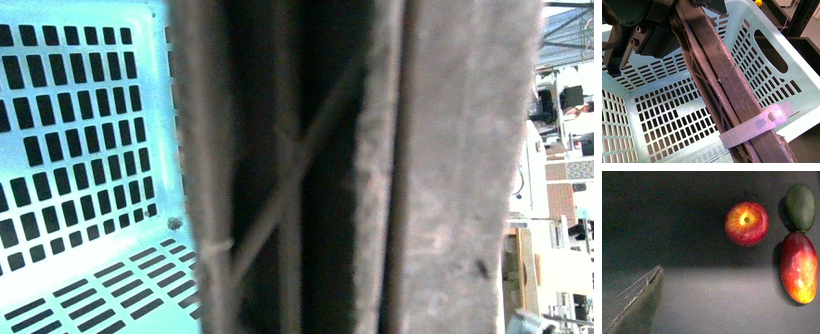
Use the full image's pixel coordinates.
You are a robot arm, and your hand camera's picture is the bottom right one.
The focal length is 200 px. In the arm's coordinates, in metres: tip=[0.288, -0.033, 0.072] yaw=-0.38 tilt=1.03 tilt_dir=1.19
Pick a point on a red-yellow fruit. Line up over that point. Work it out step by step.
Red-yellow fruit: at (798, 267)
Where the gripper would land: (730, 321)
Gap right in the image ≈ 0.111 m
Gap up in the image ≈ 0.080 m
Image right, in the arm's axes = (cos(yaw), sin(yaw)) = (cos(-0.38), sin(-0.38)) = (0.929, -0.371)
Image up, in the arm's axes = (-sin(yaw), cos(yaw)) = (0.371, 0.929)
Move = gap right * image right + gap up * image up = 0.111 * (0.929, -0.371) + 0.080 * (0.371, 0.929) = (0.133, 0.033) m
New position = tip + move = (0.288, -0.033) + (0.133, 0.033) = (0.421, 0.000) m
Length of the move = sqrt(0.133^2 + 0.033^2) = 0.137 m
Lined up before moving (within 0.02 m)? 0.137 >= 0.02, so no
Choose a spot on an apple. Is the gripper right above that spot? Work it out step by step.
Apple: at (746, 223)
Where the gripper would land: (730, 321)
Gap right in the image ≈ 0.024 m
Gap up in the image ≈ 0.151 m
Image right, in the arm's axes = (cos(yaw), sin(yaw)) = (cos(-0.38), sin(-0.38)) = (0.929, -0.371)
Image up, in the arm's axes = (-sin(yaw), cos(yaw)) = (0.371, 0.929)
Move = gap right * image right + gap up * image up = 0.024 * (0.929, -0.371) + 0.151 * (0.371, 0.929) = (0.078, 0.131) m
New position = tip + move = (0.288, -0.033) + (0.078, 0.131) = (0.366, 0.098) m
Length of the move = sqrt(0.078^2 + 0.131^2) = 0.152 m
Lined up (within 0.02 m)? 0.152 >= 0.02, so no
